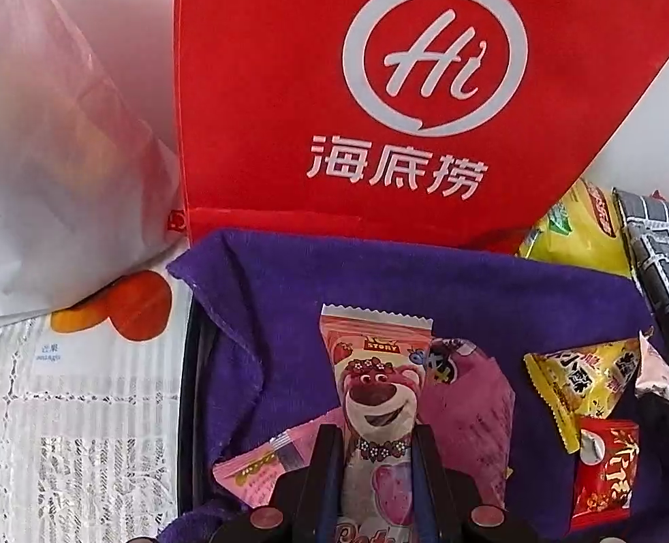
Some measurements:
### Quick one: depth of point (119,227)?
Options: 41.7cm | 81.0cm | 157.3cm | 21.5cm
21.5cm

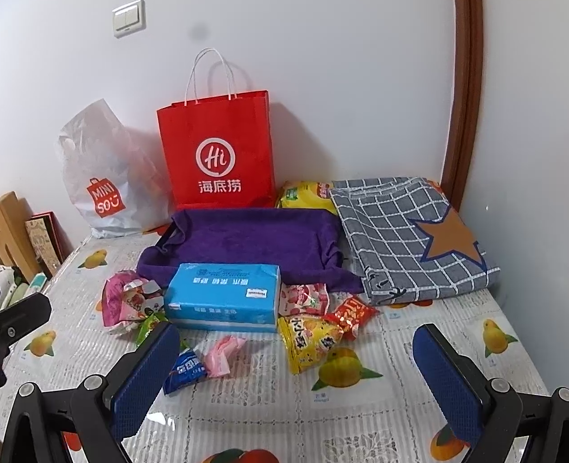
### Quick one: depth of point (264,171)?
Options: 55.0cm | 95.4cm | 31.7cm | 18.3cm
55.0cm

